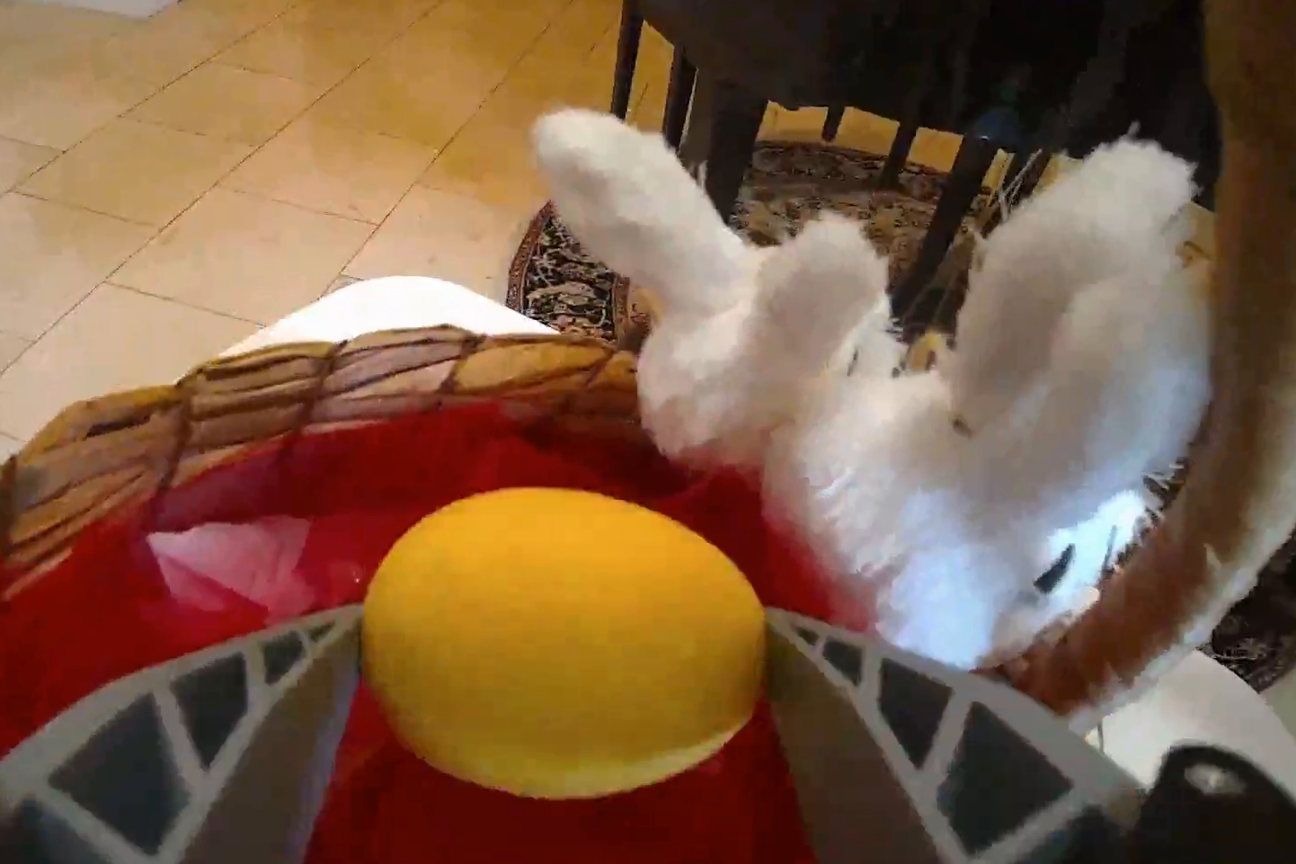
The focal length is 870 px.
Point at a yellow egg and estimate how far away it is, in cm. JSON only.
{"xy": [561, 647], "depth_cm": 10.2}
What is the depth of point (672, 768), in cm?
10.5
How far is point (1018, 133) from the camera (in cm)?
95.8
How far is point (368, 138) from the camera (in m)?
2.19
